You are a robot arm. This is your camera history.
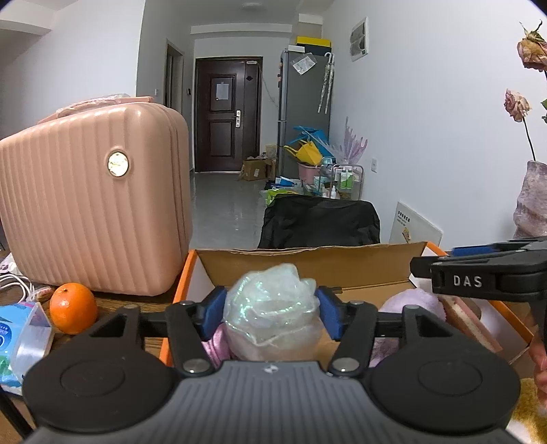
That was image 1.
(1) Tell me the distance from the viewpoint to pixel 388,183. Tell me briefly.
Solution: Approximately 4.8 feet.
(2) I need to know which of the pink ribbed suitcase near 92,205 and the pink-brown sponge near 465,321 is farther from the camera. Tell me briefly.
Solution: The pink ribbed suitcase is more distant.
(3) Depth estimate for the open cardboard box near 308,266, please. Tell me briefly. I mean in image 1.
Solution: Somewhere near 1.0 feet.
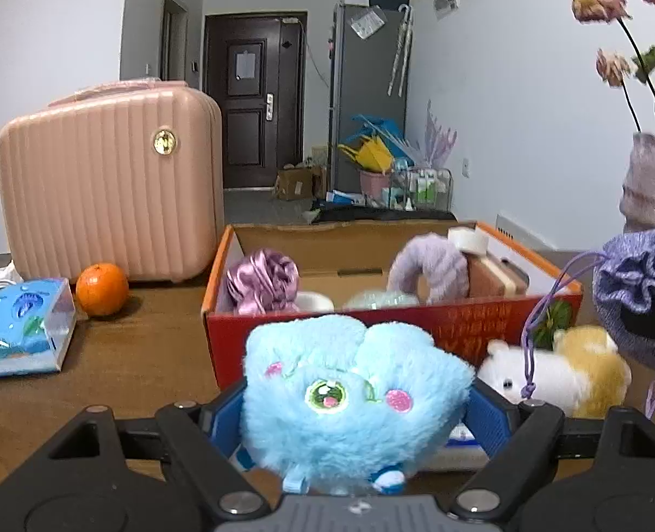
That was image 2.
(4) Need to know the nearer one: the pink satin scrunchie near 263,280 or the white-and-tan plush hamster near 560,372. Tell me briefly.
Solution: The white-and-tan plush hamster, by the look of it.
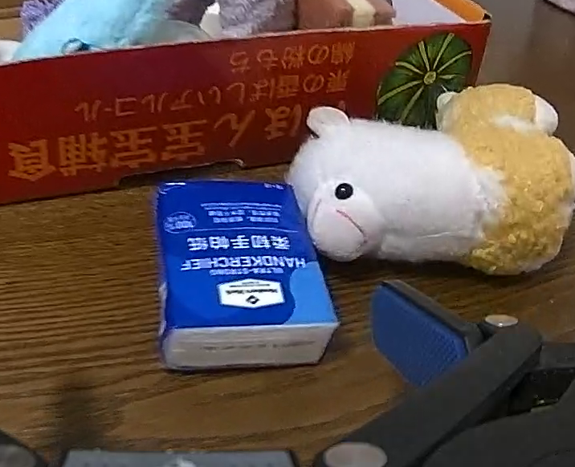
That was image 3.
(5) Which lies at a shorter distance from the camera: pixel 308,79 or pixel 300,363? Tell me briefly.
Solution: The nearer one is pixel 300,363.
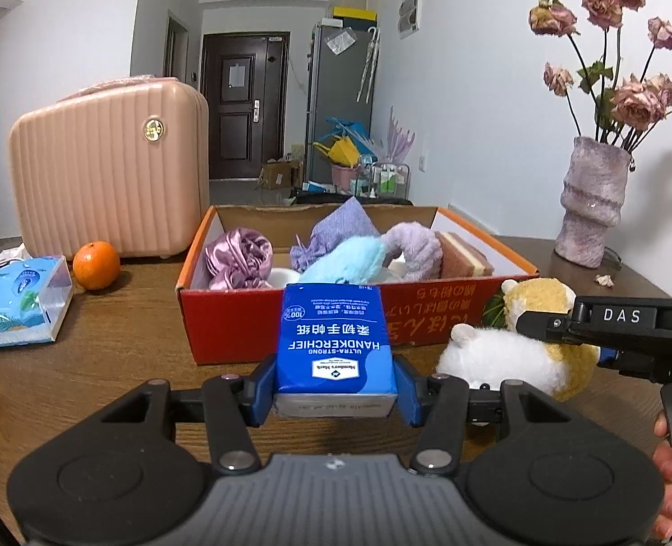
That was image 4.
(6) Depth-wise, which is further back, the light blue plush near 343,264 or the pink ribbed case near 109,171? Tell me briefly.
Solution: The pink ribbed case, I'd say.
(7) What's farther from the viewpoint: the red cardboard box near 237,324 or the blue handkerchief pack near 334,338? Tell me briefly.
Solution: It's the red cardboard box.
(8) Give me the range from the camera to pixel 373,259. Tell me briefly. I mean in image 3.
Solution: It's roughly 0.8 feet from the lens.
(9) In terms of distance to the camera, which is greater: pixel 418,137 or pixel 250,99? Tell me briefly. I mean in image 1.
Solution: Pixel 250,99.
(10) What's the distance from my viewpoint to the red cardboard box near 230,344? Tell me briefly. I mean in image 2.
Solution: I'd estimate 0.9 feet.
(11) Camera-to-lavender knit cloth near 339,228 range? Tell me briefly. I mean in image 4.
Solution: Depth: 1.4 feet.
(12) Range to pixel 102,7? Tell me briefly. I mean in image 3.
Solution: Maybe 0.7 feet.
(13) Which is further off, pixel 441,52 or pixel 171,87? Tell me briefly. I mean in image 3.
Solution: Pixel 441,52, by depth.
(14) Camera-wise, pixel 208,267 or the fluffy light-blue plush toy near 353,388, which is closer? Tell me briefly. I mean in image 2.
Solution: The fluffy light-blue plush toy near 353,388 sits closer.
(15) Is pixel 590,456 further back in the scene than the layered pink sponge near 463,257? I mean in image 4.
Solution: no
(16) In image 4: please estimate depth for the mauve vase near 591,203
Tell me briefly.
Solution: Somewhere near 1.5 feet.
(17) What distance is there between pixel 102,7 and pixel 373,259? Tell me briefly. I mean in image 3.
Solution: The distance is about 0.5 feet.
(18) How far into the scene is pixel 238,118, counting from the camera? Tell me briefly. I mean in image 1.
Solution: About 13.8 feet from the camera.
